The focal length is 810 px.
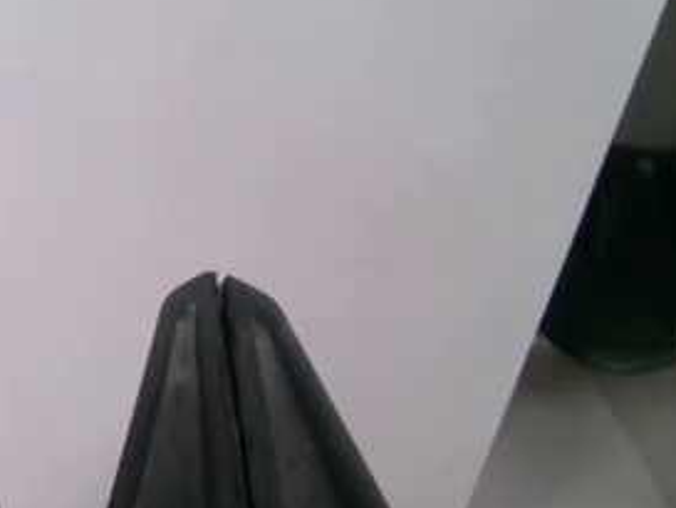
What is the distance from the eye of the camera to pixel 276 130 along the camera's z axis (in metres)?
0.286

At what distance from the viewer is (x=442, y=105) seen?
0.300m

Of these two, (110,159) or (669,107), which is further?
(669,107)

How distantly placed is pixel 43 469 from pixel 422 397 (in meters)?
0.178

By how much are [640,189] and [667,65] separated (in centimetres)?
12.7

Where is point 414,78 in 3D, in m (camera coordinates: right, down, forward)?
(0.024, -0.058, 0.291)

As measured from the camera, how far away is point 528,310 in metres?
0.365

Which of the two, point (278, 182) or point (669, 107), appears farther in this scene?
point (669, 107)

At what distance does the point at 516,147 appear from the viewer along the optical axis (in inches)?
12.51

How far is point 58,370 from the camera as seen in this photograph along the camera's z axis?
318 mm

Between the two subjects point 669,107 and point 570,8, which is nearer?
point 570,8

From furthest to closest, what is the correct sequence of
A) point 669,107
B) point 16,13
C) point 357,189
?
point 669,107
point 357,189
point 16,13

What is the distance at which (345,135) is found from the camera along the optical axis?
295 millimetres

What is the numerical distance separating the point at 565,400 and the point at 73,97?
0.566 metres

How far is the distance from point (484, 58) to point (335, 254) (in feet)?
0.280

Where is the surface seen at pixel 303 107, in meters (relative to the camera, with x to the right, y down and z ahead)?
(-0.013, -0.049, 0.285)

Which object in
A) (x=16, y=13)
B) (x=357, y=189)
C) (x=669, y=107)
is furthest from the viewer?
(x=669, y=107)

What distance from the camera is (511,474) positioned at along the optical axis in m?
0.647

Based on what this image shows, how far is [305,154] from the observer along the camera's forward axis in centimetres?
29.5

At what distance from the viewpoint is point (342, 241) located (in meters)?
0.320

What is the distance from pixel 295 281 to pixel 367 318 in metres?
0.039

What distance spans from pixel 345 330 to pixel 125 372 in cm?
9.4

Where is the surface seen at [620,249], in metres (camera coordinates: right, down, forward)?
(0.162, -0.001, 0.528)
